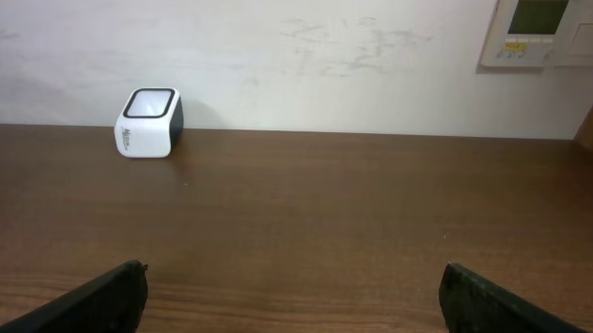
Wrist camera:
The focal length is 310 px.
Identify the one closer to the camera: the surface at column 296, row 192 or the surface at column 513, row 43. surface at column 296, row 192
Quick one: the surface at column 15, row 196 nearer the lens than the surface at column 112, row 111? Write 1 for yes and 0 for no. 1
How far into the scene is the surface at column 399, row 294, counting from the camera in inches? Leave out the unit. 11.4
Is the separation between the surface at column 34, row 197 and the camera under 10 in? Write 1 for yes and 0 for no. 0
